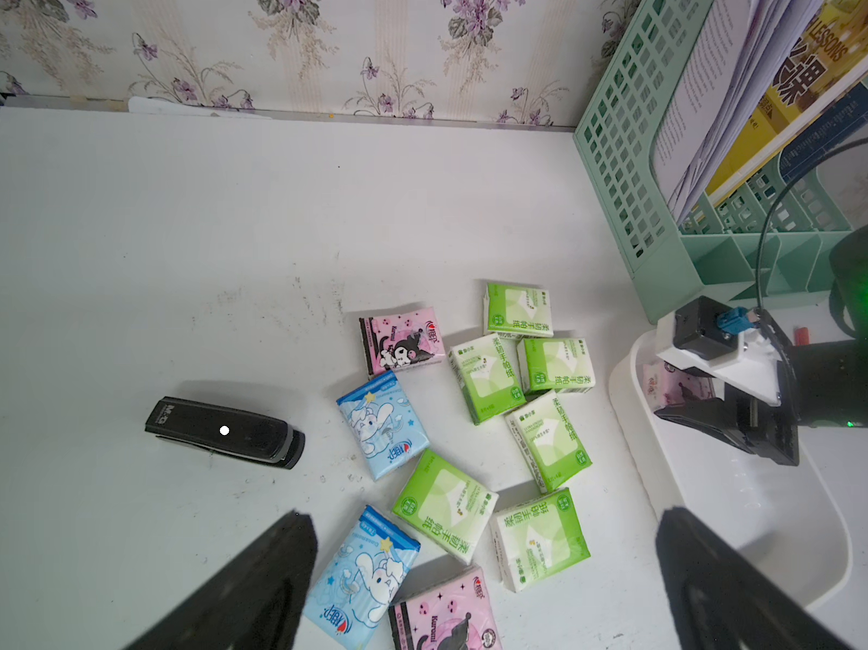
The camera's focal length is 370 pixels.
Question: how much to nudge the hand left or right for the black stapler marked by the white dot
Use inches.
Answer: The side-to-side move that centers the gripper on the black stapler marked by the white dot is 7.7 inches left.

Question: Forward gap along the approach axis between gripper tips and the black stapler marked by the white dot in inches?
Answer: Moving straight along its axis, the tool tip reaches the level of the black stapler marked by the white dot after 5.7 inches.

